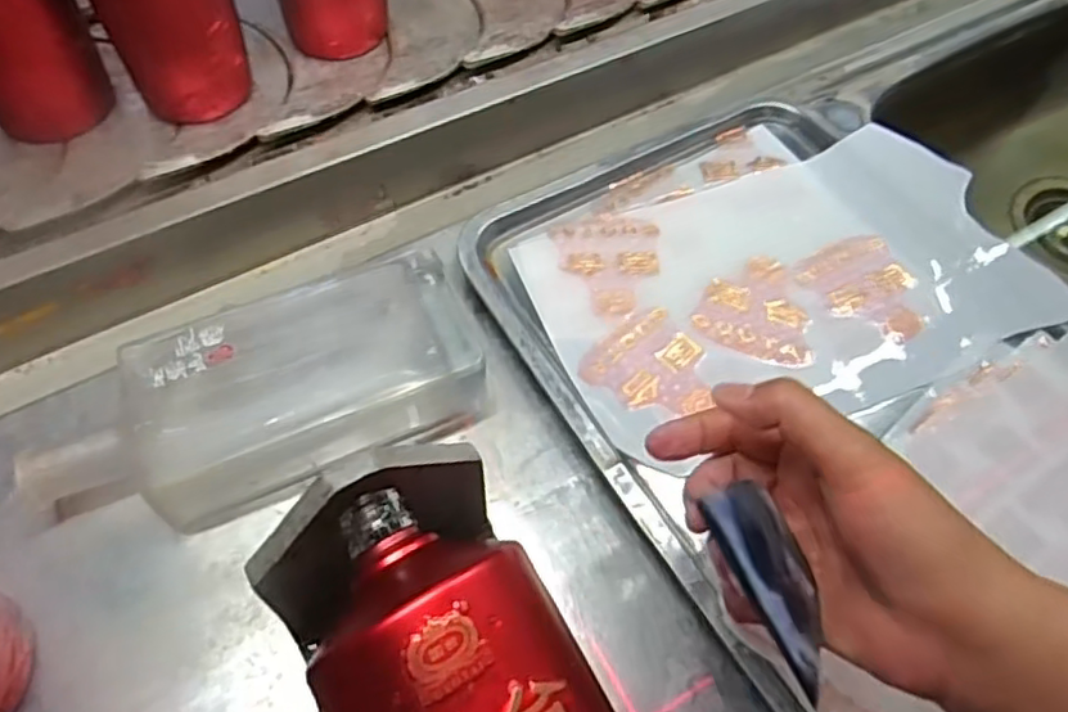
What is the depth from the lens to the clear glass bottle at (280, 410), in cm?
40.4
